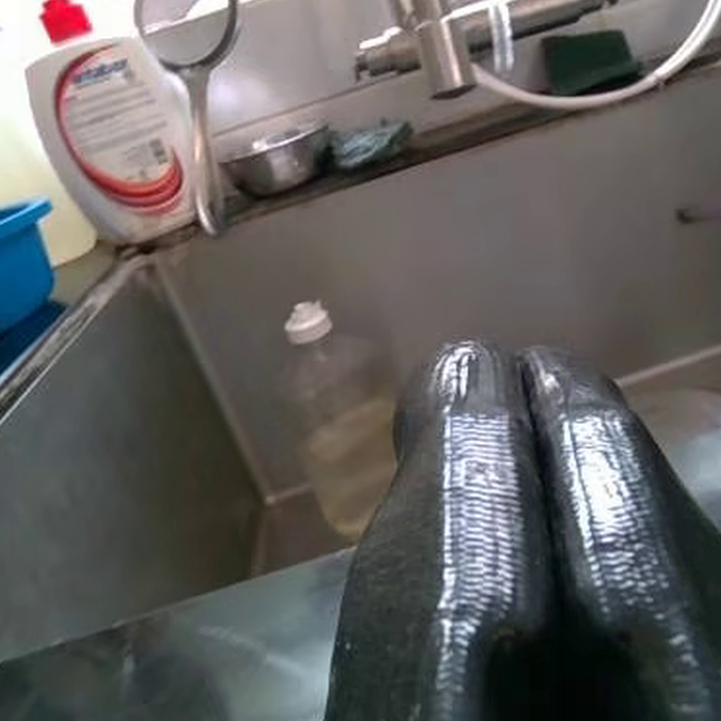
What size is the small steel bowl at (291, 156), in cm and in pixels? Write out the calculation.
Actual span ≈ 7.4 cm
Opposite edges: (232, 180), (329, 142)
Span in pixels = √((329 - 232)² + (180 - 142)²) = 104 px
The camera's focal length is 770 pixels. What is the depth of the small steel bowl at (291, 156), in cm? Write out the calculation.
Depth = focal length × actual span / span in pixels = 770 × 7.4 / 104 = 54.8 cm
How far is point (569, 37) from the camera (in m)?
0.57
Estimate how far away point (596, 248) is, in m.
0.58
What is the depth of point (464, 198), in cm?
55.5
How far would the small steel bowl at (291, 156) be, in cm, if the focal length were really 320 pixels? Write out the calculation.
Depth = focal length × actual span / span in pixels = 320 × 7.4 / 104 = 22.8 cm
